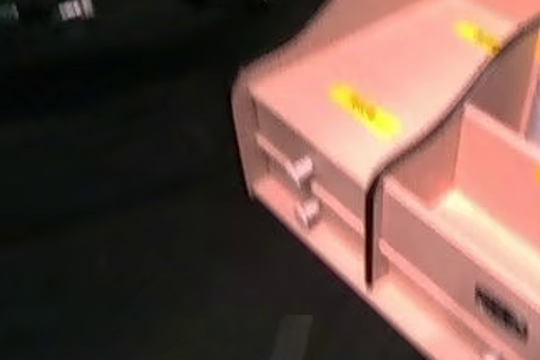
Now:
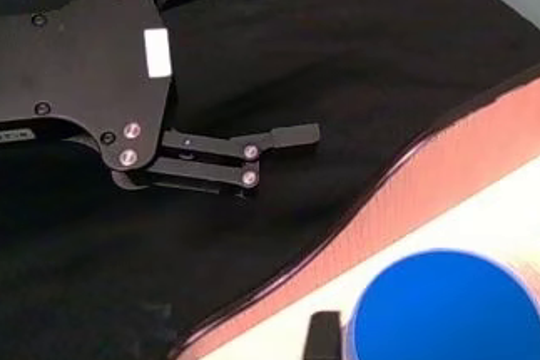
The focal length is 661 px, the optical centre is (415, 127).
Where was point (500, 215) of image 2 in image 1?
[419, 21]
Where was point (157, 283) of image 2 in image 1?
[191, 116]
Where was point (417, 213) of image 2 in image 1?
[368, 14]
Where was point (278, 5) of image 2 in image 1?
out of view
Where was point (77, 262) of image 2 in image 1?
[131, 109]
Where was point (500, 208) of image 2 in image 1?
[419, 18]
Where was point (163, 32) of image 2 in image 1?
out of view
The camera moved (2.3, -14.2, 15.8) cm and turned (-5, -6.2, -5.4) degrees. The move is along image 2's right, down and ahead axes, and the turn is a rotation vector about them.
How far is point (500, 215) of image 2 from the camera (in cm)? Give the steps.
Same point in image 1: (419, 21)
Lens distortion: small
With the camera's turn undone = (419, 21) rotated by (5, 6.2, 5.4) degrees = (505, -36)
Parallax in y = -36 - 215 = -251 px
Pixels from centre = -36 - 127 = -163 px
Depth = (focal length · move down - pixels from centre · move ahead) / parallax = (661 · (-14.2) - (-163) · 15.8) / (-251) = (-9386.2 - (-2575.4)) / (-251) = -6810.8 / (-251) = 27.1 cm
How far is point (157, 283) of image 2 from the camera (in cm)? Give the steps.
Same point in image 1: (191, 116)
Lens distortion: small
With the camera's turn undone = (191, 116) rotated by (5, 6.2, 5.4) degrees = (272, 42)
Parallax in y = 42 - 283 = -241 px
Pixels from centre = 42 - 127 = -85 px
Depth = (focal length · move down - pixels from centre · move ahead) / parallax = (661 · (-14.2) - (-85) · 15.8) / (-241) = (-9386.2 - (-1343)) / (-241) = -8043.2 / (-241) = 33.4 cm
